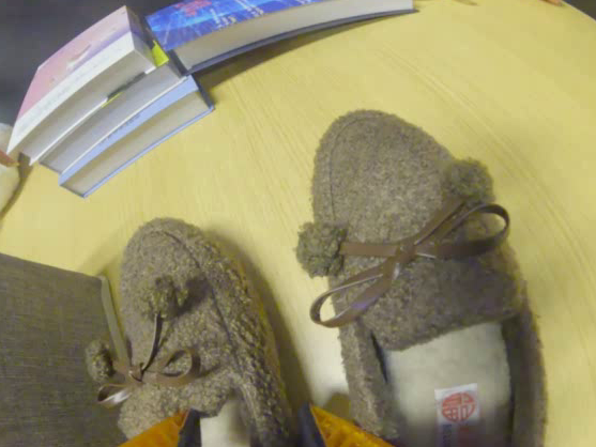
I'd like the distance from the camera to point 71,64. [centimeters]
About 28.4cm
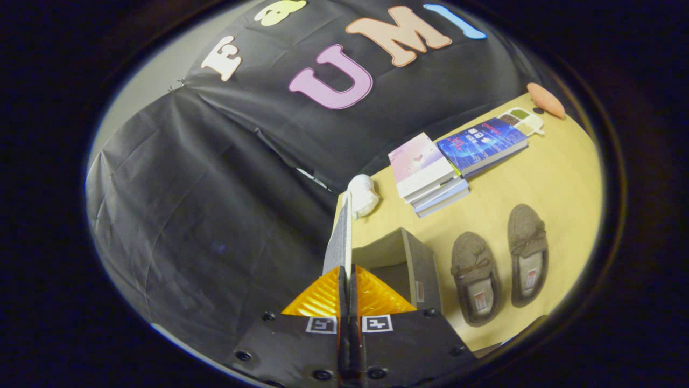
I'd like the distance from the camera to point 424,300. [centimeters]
About 20.0cm
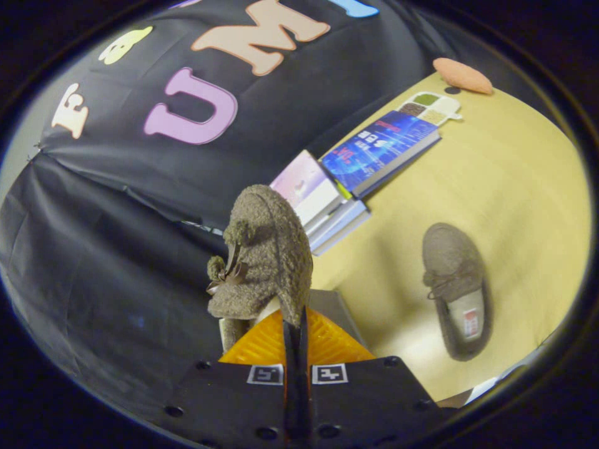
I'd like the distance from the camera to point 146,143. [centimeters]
About 56.2cm
